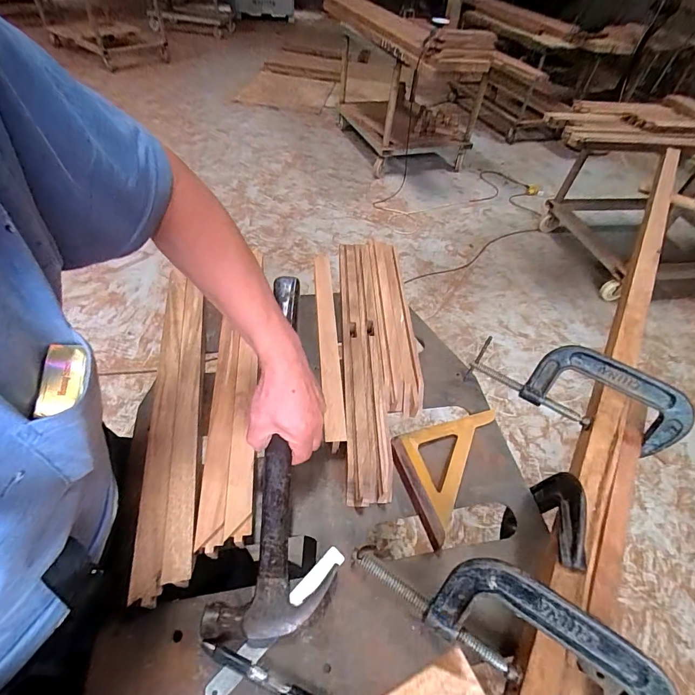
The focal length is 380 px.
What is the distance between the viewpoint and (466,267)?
2.07 meters

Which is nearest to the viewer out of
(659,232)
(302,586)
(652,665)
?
(652,665)

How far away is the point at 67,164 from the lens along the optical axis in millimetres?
262

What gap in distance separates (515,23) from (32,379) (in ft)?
8.49

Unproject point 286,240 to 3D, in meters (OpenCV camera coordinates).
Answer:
(-0.351, -0.611, 2.190)

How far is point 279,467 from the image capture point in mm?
428

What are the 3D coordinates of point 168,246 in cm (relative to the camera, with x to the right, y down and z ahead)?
(-18.7, -10.5, 39.9)

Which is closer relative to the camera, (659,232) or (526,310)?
(659,232)

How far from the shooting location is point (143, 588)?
37.6cm

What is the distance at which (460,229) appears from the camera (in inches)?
90.11

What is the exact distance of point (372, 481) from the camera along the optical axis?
0.47 meters

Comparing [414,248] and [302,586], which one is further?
[414,248]

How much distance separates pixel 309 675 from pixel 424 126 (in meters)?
2.69

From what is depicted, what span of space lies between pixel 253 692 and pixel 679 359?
7.116 ft

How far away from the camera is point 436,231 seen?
2.27 metres

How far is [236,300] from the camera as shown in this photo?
39.8cm

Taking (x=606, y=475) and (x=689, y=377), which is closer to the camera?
(x=606, y=475)

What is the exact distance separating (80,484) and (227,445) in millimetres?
183

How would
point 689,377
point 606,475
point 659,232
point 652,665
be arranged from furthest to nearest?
point 689,377, point 659,232, point 606,475, point 652,665

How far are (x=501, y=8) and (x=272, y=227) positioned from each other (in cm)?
160.0

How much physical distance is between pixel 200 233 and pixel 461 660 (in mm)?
404

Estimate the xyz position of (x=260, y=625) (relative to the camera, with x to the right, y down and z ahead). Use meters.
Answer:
(-0.085, 0.270, 0.371)

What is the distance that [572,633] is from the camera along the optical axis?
0.33 m
